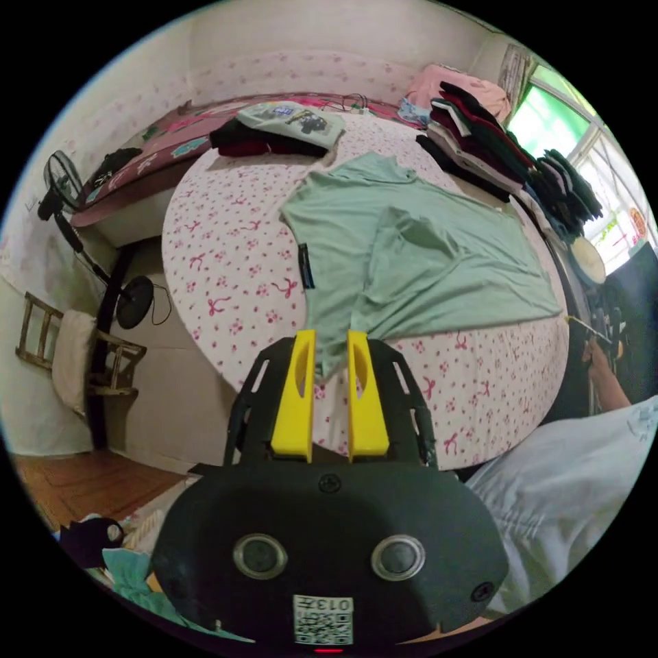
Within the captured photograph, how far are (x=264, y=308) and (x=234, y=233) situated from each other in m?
0.157

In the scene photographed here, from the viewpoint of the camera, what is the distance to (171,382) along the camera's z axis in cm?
93.9

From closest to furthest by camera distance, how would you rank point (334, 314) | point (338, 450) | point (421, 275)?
point (338, 450) → point (334, 314) → point (421, 275)

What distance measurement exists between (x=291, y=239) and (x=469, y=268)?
343 millimetres

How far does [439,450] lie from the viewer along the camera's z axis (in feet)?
0.713

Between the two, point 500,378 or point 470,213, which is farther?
point 470,213

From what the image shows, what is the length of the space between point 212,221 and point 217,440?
1.143 metres

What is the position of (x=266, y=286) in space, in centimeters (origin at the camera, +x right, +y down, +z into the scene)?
(-9.2, -6.6, 25.3)

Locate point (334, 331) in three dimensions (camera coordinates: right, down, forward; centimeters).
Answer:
(0.2, -0.3, 24.5)

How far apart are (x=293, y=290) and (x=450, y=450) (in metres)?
0.325

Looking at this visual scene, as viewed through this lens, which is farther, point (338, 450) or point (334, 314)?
point (334, 314)

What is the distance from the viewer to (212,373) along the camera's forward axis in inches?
39.68

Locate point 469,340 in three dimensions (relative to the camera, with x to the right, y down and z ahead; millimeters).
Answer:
(228, 12, 271)

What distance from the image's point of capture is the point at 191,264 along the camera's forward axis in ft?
0.813

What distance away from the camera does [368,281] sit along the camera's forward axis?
272 millimetres

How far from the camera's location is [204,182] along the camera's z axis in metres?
0.309

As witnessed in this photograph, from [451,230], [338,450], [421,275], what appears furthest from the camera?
[451,230]

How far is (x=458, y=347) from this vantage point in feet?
0.868

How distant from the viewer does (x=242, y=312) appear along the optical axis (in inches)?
9.39

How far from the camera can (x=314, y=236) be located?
0.938 feet

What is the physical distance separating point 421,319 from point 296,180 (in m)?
0.371

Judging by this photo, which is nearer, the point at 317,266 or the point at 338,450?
the point at 338,450

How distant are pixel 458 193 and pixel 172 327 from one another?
1640 mm
